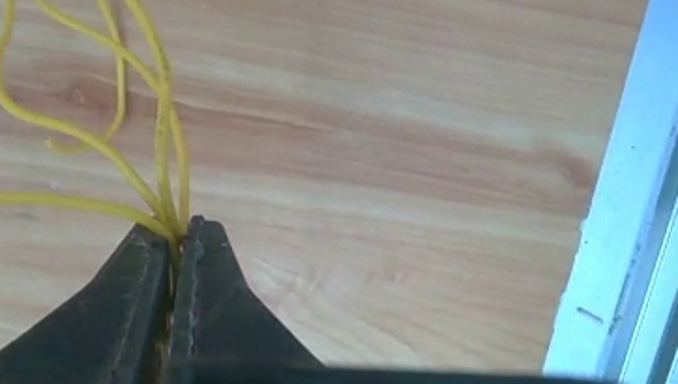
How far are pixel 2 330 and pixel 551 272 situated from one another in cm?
16.2

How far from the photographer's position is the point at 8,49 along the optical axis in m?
0.201

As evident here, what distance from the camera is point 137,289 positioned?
0.342 feet

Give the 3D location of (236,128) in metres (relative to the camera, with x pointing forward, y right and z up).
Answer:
(0.219, -0.028, 0.018)

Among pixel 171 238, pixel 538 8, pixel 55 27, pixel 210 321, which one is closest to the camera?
pixel 210 321

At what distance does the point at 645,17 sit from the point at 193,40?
0.402ft

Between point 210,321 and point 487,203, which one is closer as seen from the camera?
point 210,321

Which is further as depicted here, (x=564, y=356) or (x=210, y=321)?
(x=564, y=356)

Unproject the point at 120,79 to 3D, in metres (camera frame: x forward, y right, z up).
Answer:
(0.209, -0.059, 0.030)

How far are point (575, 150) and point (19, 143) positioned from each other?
15.5 centimetres

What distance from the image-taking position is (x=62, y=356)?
0.266 feet

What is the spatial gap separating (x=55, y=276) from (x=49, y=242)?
1.1 cm

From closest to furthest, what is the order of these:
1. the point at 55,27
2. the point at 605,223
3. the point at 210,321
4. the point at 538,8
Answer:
the point at 210,321 → the point at 55,27 → the point at 538,8 → the point at 605,223

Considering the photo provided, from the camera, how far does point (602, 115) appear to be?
0.238 m

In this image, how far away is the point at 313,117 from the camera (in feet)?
0.730

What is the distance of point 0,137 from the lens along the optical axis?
0.208 m

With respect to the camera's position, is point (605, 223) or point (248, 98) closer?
point (248, 98)

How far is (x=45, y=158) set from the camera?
21.2 centimetres

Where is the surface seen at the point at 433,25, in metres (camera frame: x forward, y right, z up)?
(0.220, 0.024, 0.045)

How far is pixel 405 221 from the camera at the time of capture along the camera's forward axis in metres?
0.237

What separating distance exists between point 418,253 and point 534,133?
0.153 feet

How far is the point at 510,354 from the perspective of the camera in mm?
258

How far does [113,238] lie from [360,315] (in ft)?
0.250
